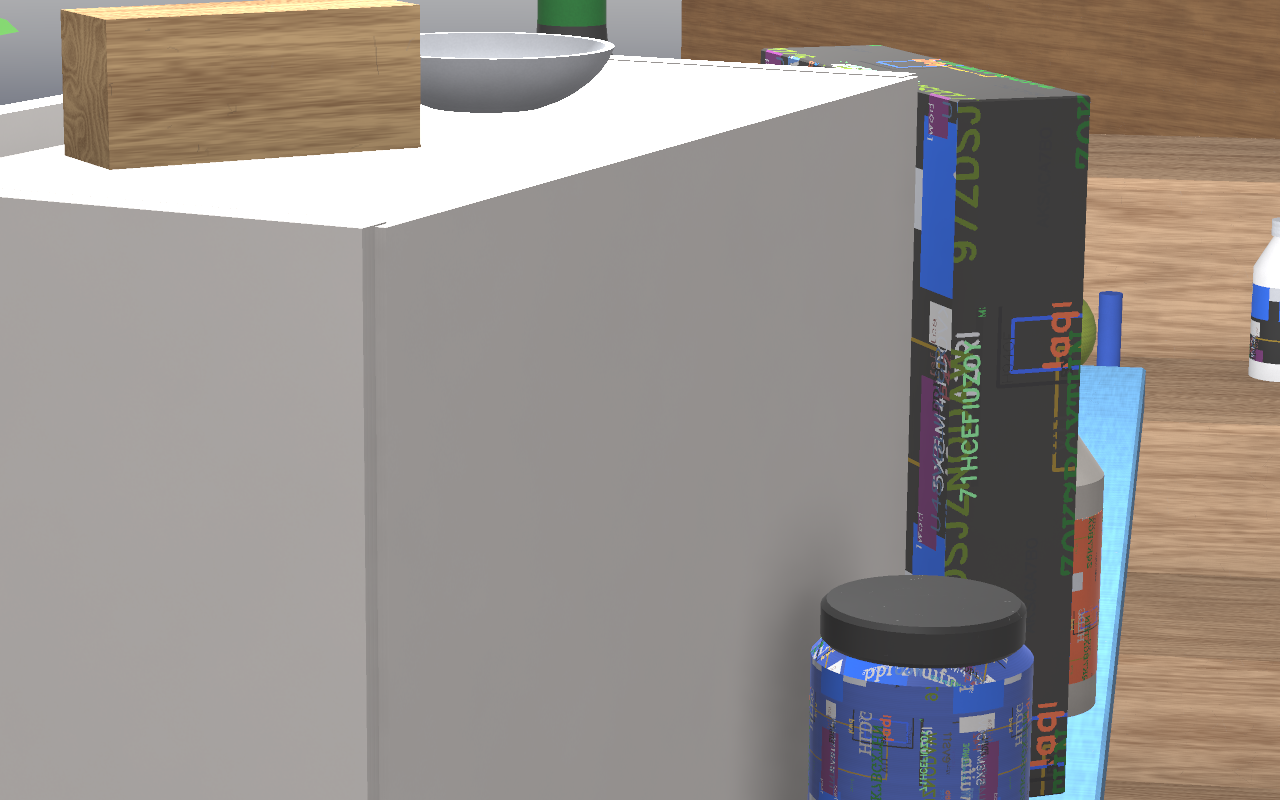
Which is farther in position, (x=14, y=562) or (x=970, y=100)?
(x=970, y=100)

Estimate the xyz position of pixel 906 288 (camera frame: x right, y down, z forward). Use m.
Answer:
(0.102, -0.043, 1.267)

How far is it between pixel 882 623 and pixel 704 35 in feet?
19.010

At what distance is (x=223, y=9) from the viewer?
1.022 m

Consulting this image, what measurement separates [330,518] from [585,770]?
0.171 m

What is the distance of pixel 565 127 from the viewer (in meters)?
1.102

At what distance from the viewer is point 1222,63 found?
573.2 centimetres

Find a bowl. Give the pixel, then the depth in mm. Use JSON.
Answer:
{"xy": [505, 75], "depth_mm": 1114}

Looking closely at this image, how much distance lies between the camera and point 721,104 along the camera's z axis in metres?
1.167

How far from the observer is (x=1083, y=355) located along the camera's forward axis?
2.764 meters

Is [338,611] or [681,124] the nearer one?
[338,611]

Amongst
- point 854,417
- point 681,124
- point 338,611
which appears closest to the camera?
point 338,611

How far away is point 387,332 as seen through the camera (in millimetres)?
902

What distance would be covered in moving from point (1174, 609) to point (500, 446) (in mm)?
1904

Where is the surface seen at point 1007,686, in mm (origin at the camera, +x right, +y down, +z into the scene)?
(128, 100, 1159)

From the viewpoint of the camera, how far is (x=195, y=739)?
0.946 m

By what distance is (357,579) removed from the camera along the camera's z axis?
912 millimetres

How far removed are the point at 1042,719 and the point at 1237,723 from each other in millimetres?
1649
